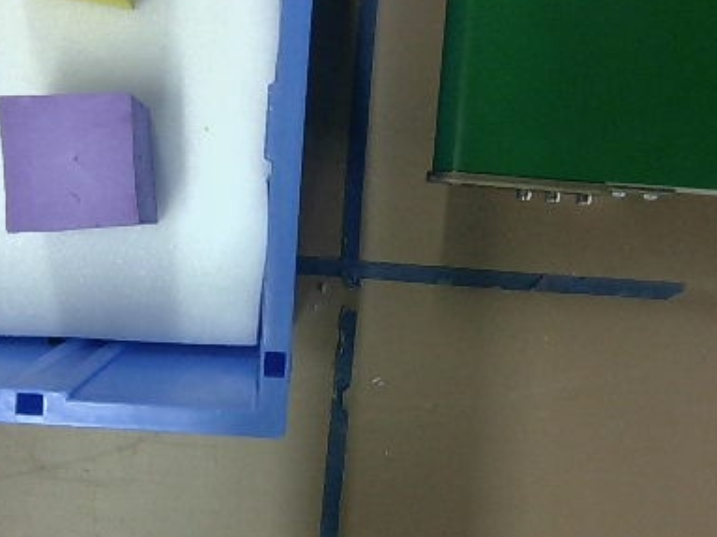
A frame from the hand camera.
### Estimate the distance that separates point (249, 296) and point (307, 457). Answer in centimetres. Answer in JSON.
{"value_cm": 10.4}

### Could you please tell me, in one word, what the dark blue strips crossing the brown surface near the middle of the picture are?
Tape

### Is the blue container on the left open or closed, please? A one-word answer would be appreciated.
Open

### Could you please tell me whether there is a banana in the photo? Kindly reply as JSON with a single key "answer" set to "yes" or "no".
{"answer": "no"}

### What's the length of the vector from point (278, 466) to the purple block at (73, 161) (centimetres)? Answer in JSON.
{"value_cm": 20.5}

